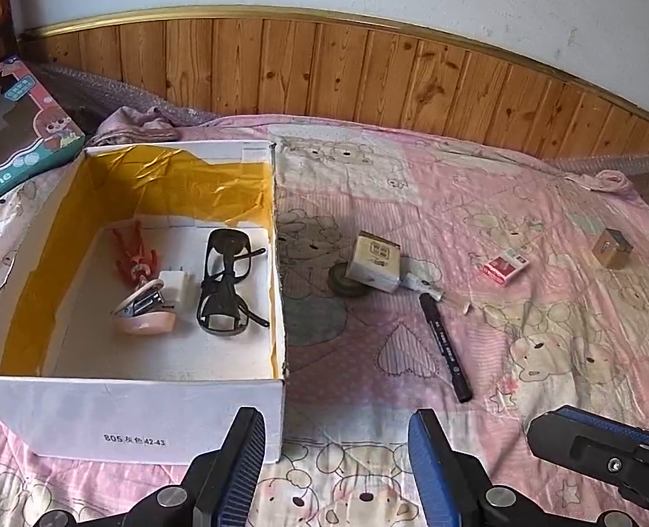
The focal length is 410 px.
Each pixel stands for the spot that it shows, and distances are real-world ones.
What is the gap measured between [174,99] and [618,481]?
840 mm

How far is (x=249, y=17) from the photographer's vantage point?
0.627 m

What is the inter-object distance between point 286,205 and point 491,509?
0.517m

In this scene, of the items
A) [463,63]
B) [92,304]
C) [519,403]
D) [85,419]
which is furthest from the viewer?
[463,63]

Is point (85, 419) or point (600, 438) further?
point (85, 419)

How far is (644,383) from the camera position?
1.283 ft

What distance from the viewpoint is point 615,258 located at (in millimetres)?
558

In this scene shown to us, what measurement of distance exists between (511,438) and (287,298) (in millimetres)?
267

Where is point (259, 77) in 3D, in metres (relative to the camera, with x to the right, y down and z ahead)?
(-0.122, -0.352, 0.708)

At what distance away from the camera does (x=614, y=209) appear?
744 mm

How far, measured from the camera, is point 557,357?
0.399 meters

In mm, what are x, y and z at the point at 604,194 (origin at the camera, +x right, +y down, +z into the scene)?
(639, -179, 777)

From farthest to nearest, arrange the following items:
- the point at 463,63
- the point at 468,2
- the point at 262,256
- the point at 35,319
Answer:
the point at 463,63 > the point at 468,2 > the point at 262,256 > the point at 35,319

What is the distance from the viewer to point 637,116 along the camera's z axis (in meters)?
0.703

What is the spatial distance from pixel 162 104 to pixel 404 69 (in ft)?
1.507

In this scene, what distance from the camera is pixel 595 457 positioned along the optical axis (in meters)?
0.111

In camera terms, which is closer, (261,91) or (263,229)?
(263,229)

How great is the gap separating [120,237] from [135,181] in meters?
0.075

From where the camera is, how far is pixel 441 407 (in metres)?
0.351

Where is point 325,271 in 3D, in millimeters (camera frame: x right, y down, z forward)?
(2, 9, 472)

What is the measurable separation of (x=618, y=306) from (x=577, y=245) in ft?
0.458

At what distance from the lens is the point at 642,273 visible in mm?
576
